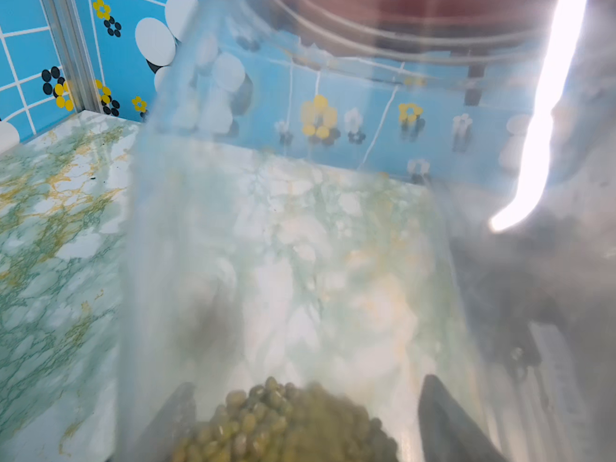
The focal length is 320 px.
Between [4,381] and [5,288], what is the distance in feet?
0.353

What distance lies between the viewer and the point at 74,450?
0.817ft

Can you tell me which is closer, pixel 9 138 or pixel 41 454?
pixel 41 454

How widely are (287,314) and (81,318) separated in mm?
220

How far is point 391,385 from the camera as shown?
24.2cm

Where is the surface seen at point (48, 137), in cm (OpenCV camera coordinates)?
(-45.8, -15.5, 53.6)

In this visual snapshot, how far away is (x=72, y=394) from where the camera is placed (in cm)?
27.5

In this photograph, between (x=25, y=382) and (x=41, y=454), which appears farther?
(x=25, y=382)

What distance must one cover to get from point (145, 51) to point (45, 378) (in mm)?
542

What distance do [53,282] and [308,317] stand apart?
29.2cm

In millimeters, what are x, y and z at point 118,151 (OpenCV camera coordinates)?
(-336, -134, 544)

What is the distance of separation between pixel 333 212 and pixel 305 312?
0.456ft

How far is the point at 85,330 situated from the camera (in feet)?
1.034

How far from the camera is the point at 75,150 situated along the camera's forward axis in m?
0.525

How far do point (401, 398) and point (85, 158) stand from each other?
1.862 feet

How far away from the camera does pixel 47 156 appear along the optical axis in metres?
0.502

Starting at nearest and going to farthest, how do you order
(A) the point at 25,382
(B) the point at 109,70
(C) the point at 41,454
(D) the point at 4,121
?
(C) the point at 41,454 < (A) the point at 25,382 < (D) the point at 4,121 < (B) the point at 109,70

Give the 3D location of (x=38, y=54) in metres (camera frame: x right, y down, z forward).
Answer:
(-0.476, -0.291, 0.532)

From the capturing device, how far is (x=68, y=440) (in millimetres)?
252

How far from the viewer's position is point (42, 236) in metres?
0.389

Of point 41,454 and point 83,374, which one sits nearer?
point 41,454

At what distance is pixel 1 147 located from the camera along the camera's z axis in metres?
0.513

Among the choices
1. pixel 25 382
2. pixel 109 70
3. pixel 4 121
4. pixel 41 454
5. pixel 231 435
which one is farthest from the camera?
pixel 109 70
